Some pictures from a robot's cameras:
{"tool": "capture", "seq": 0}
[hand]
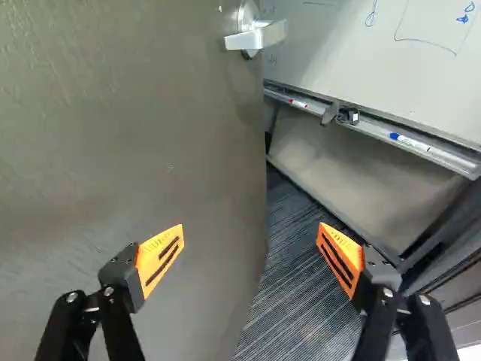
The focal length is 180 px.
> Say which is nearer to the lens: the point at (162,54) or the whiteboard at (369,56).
The point at (162,54)
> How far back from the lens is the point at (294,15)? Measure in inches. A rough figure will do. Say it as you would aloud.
Thirty inches
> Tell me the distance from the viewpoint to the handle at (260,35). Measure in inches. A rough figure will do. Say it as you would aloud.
Ten inches
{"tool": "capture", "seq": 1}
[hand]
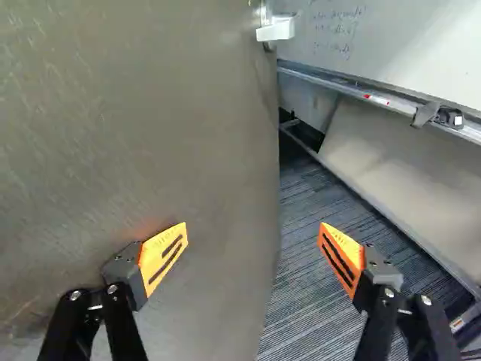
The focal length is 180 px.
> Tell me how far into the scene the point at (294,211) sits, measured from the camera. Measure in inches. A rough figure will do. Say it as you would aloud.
Forty-eight inches
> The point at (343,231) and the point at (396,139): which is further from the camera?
The point at (343,231)
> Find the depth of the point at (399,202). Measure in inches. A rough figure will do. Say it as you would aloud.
Thirty-nine inches
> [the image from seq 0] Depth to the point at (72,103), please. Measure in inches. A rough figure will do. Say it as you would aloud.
Five inches
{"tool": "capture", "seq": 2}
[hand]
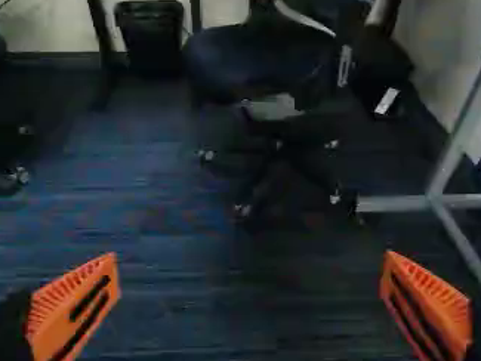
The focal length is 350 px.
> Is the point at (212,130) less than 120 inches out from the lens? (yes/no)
Yes
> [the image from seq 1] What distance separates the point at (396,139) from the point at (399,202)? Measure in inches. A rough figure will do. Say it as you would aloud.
Fourteen inches
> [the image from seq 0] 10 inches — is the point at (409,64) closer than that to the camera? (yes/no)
No
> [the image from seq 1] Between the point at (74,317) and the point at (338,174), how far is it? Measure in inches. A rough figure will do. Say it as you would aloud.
Fifty-eight inches
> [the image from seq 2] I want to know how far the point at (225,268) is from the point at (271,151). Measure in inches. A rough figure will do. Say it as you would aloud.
Twenty-two inches
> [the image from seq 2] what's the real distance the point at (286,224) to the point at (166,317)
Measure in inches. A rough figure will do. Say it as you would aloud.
Twenty-one inches
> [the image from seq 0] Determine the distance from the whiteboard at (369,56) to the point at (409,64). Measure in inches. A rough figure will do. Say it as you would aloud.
Five inches
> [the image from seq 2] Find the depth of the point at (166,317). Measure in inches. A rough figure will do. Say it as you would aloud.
Forty inches
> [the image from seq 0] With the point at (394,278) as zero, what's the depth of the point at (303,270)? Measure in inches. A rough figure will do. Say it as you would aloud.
Thirty-four inches
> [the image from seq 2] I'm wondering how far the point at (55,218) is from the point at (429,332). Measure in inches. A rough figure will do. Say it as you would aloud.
Fifty-five inches
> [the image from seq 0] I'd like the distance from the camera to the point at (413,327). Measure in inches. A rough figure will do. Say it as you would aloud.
Four inches
